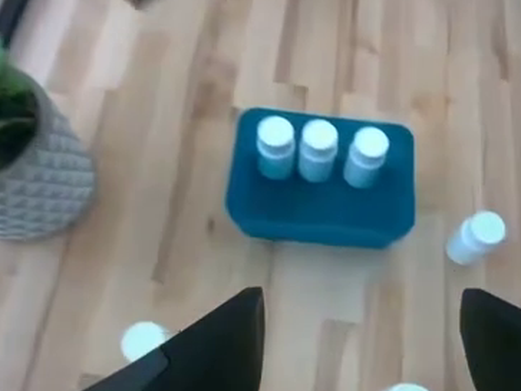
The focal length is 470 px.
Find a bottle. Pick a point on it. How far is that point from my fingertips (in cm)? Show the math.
Where the fingertips would meet: pixel (365, 308), depth: about 11.0 cm
Bottle: pixel (368, 150), depth: about 47.5 cm
Ahead = object depth - fingertip depth = 47.5 - 11.0 = 36.5 cm
Right of the fingertips: about 3.6 cm
Down from the fingertips: about -9.8 cm
Total distance = sqrt(ahead^2 + right^2 + down^2) = sqrt(36.5^2 + 3.6^2 + (-9.8)^2) = 38.0 cm
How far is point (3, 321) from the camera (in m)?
0.446
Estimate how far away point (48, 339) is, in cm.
44.5
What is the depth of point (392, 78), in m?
0.603
